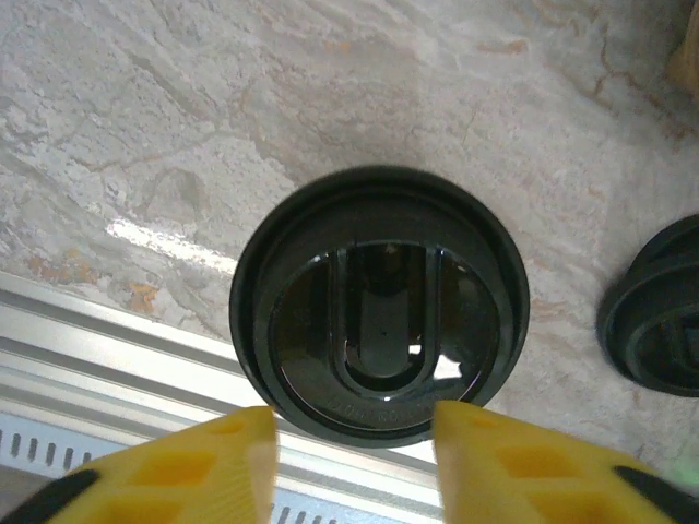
If crop_x is updated from the aluminium rail at (131, 360)'s center x to the black lid at (378, 307)'s center x, does the crop move toward the left or right?
right
Sweeping a sheet leftward across the whole view, which ends up covered first: the black lid at (378, 307) or the aluminium rail at (131, 360)?
the black lid
